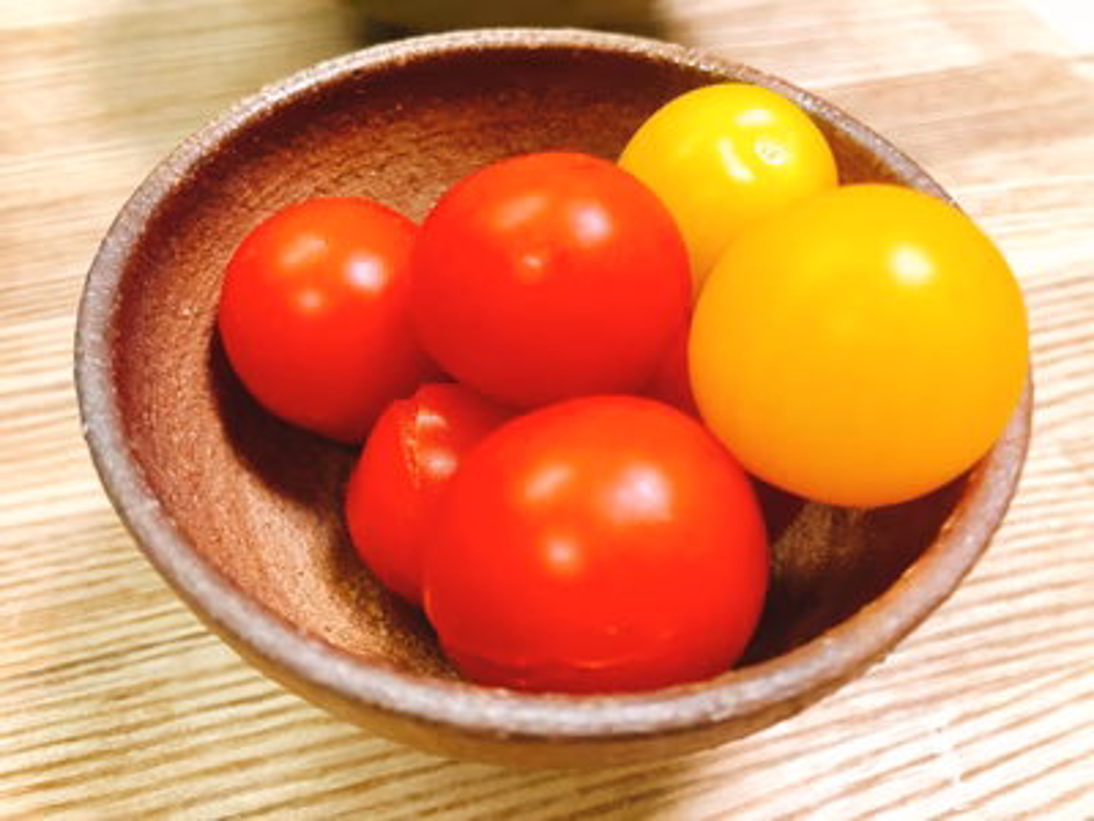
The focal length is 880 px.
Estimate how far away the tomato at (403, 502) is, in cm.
10.3
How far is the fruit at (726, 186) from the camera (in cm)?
11.8
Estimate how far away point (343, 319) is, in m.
0.096
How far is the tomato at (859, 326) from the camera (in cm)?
8.8
